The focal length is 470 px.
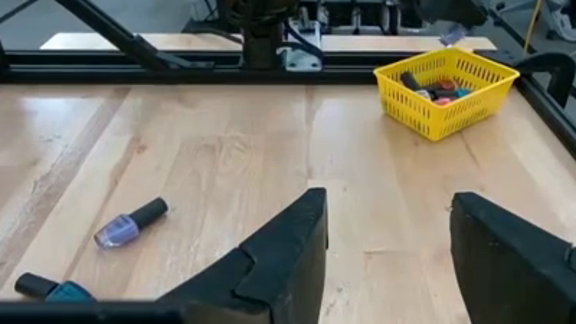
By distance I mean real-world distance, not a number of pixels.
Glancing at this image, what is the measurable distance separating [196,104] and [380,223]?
0.30 meters

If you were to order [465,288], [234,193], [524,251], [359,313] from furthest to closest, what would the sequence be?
[234,193] > [359,313] > [465,288] > [524,251]

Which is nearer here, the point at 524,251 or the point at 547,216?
the point at 524,251

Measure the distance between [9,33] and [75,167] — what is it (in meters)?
2.84

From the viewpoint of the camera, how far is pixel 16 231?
433 millimetres

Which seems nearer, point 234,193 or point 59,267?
point 59,267

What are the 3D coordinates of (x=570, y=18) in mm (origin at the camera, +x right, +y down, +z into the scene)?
(1967, -996, 2933)

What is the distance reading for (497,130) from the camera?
53.9 centimetres

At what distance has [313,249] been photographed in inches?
3.26

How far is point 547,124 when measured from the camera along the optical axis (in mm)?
544

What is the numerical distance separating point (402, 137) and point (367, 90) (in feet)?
0.40

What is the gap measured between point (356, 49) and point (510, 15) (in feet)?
9.68

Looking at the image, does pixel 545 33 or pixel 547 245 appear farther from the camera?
pixel 545 33

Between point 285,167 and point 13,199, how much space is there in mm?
258

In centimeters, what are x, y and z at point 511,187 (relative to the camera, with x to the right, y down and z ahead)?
(23.0, 2.7, 45.4)

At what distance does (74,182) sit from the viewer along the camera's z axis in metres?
0.49

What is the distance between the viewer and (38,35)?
282.6 centimetres

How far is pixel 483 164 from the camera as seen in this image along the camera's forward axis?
0.49 m

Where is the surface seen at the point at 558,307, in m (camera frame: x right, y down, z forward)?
(0.035, 0.019, 0.058)

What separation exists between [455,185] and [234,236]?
8.90 inches

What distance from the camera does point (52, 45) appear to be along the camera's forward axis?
0.76 metres

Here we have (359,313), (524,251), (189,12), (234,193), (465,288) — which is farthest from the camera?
(189,12)

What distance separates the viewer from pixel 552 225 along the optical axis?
40.9 cm
